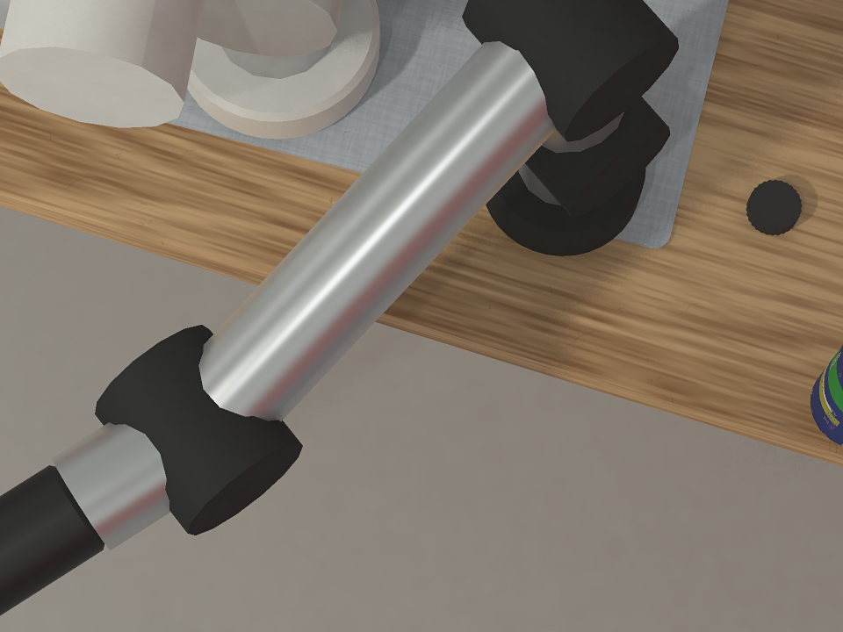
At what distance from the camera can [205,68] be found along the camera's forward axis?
1.245 m

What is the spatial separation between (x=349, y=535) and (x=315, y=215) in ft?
2.635

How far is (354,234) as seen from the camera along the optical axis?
3.375ft

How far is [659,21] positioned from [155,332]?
1.132m

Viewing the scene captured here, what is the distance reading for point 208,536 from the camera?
6.601 ft

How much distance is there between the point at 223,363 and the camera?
1.043m

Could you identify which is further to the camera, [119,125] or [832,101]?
[832,101]

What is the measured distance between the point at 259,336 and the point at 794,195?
15.07 inches

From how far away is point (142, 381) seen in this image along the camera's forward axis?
1045 mm

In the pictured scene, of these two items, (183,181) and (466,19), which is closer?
(466,19)

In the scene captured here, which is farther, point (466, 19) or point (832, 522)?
point (832, 522)

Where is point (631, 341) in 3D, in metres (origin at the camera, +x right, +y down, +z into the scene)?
(0.124, 0.015, 1.239)

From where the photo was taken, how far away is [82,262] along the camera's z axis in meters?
2.092

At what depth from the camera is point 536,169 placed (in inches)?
45.68

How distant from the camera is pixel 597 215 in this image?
122.2 centimetres

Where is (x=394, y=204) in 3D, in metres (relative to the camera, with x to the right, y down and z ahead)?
(-0.013, -0.055, 1.024)

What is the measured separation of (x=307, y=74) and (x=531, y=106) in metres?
0.263
